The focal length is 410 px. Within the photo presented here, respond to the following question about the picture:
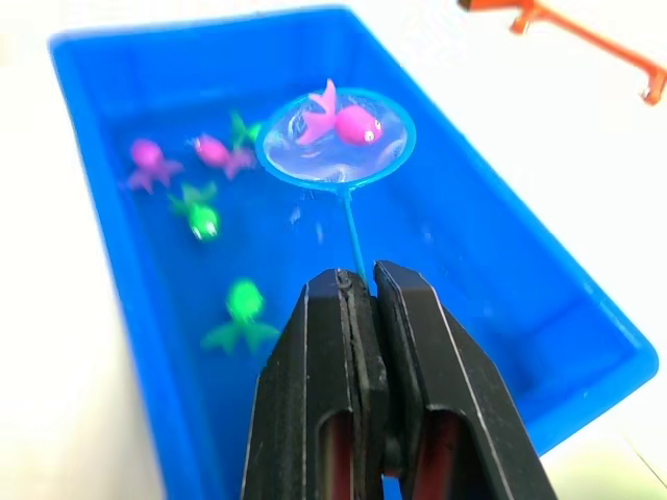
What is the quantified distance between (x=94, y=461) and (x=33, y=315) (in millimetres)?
89

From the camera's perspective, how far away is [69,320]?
0.225m

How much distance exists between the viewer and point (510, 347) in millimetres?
228

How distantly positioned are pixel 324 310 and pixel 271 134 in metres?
0.145

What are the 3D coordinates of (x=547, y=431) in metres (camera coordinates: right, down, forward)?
(0.080, 0.069, 0.150)

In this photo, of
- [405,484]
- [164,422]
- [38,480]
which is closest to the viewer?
[405,484]

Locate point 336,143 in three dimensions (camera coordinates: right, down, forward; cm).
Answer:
(0.1, -4.9, 19.3)

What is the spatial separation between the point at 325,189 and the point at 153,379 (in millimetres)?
100

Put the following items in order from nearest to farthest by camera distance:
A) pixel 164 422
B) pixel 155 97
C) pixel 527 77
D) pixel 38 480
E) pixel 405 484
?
pixel 405 484, pixel 164 422, pixel 38 480, pixel 155 97, pixel 527 77

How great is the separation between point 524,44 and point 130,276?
0.514m

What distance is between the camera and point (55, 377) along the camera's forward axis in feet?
0.684

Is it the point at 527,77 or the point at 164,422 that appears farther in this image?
the point at 527,77

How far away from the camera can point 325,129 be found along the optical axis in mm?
197

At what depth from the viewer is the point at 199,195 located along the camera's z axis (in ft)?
0.814

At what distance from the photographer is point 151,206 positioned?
0.247 meters

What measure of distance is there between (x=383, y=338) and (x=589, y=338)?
162 millimetres

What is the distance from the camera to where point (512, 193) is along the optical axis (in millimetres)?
215

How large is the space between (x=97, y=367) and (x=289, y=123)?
0.162 metres

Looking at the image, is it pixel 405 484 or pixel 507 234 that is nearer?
pixel 405 484

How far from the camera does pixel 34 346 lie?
21.4cm

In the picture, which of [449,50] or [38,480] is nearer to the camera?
[38,480]

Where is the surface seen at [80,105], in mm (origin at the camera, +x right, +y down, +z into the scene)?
(-132, -74, 210)

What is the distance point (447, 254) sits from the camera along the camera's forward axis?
0.844 feet
